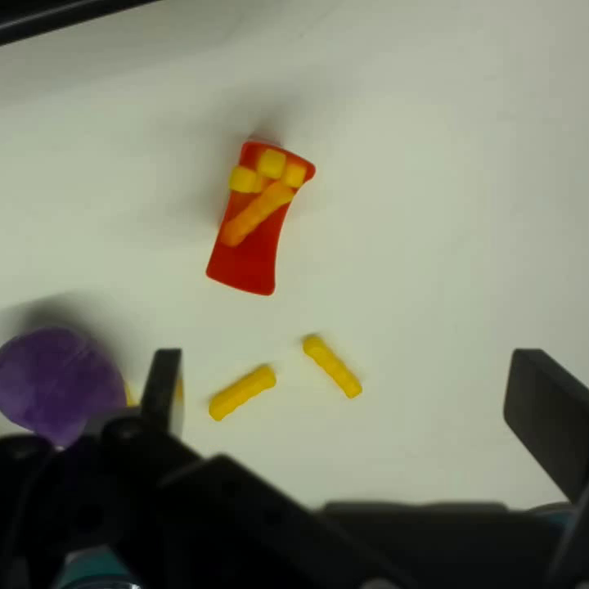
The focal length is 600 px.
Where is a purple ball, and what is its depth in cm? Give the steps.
Pixel: (56, 381)
Edges: (5, 416), (100, 350)
Size in the image = √((100 - 5)² + (416 - 350)²) = 116 px
Physical size ≈ 6.6 cm
Distance = focal length · physical size / size in the image = 600 · 6.6 / 116 = 34.1 cm
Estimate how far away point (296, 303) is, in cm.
39.3
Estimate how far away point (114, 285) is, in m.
0.39
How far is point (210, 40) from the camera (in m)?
0.33
